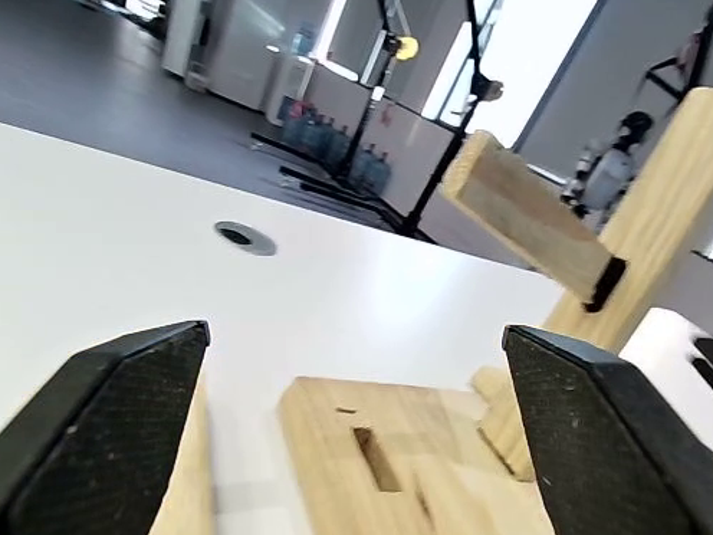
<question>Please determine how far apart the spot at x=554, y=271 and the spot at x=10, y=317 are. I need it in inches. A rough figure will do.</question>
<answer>10</answer>
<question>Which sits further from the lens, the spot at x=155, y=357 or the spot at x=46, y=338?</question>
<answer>spot at x=46, y=338</answer>
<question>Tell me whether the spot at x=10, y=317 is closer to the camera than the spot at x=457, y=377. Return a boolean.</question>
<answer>True</answer>
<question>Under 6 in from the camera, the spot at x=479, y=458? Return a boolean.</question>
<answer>False</answer>
